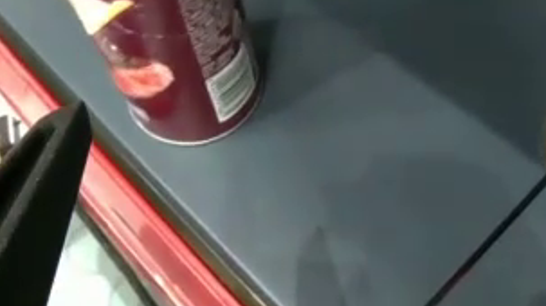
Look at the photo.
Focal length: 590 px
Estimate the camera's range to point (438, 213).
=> I'd estimate 258 mm.
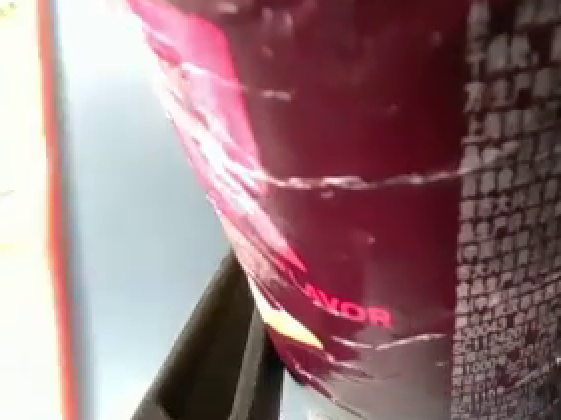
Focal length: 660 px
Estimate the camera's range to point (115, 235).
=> I'd estimate 336 mm.
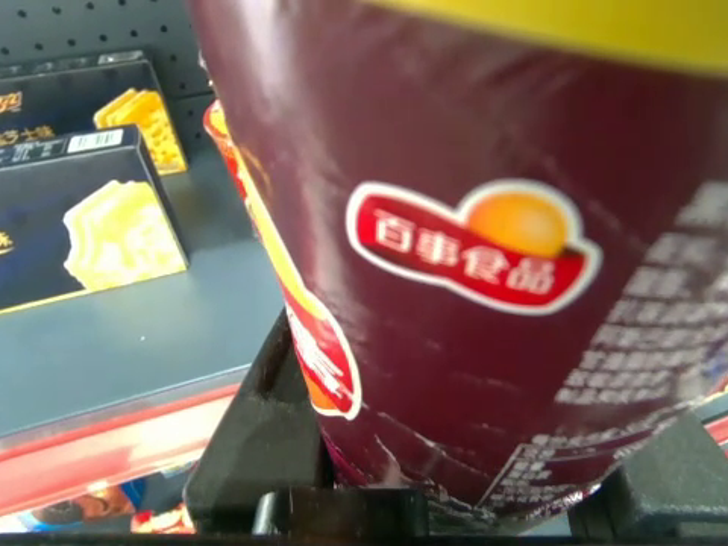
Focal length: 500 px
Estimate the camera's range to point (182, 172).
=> I'd estimate 474 mm.
